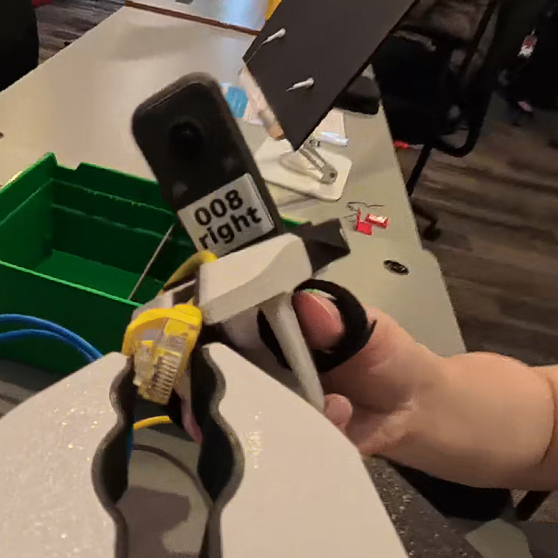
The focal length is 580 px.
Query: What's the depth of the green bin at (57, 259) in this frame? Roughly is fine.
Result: 604 mm
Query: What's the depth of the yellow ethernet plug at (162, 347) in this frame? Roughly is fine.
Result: 126 mm
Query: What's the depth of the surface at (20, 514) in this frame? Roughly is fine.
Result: 71 mm
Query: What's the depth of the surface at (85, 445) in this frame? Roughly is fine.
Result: 88 mm
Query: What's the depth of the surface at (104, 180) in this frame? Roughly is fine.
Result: 585 mm
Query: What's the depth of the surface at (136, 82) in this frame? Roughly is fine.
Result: 1287 mm
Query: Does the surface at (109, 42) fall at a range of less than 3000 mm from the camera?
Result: yep
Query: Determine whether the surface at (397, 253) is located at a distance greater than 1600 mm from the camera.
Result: nope
